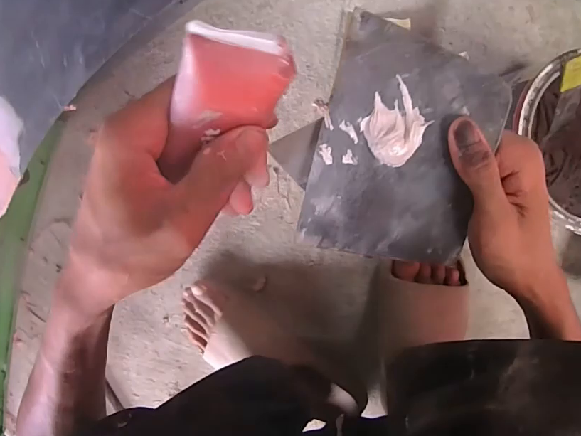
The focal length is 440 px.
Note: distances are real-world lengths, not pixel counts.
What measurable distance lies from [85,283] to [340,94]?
0.171 metres

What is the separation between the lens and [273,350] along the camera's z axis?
0.565m

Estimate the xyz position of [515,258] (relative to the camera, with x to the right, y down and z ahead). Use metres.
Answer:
(0.122, 0.022, 0.217)

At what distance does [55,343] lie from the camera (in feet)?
0.735

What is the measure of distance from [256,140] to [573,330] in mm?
239

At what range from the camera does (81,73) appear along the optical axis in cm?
28.5

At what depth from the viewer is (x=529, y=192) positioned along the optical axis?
0.697 ft

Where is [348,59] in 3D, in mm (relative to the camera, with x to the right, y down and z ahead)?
(31, -89, 235)

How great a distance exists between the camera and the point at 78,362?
0.801ft

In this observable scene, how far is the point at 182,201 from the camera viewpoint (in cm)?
19.9

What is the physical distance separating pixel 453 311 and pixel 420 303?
0.044m

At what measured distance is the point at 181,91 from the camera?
183mm

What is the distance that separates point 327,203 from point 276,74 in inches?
3.94

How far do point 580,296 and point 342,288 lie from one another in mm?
352

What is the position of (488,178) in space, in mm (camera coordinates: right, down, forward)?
(101, -21, 208)

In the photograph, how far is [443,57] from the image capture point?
216 mm

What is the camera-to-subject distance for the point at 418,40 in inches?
8.68
